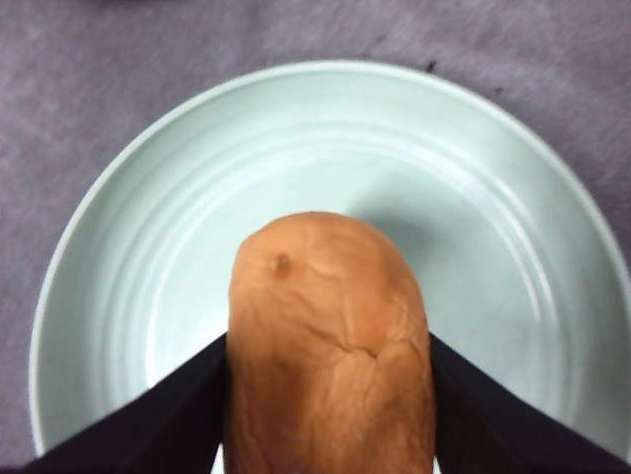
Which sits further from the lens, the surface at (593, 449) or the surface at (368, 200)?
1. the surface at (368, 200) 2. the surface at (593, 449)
1. the surface at (368, 200)
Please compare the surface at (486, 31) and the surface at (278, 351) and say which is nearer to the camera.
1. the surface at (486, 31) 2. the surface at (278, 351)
2. the surface at (278, 351)
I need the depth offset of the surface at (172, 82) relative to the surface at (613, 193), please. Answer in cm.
3.0 cm
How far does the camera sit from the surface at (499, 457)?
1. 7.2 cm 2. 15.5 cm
1. 7.2 cm
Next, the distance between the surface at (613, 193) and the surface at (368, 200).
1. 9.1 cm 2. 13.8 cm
1. 9.1 cm
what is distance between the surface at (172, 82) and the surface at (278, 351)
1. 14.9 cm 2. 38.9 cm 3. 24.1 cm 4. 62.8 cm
1. 14.9 cm
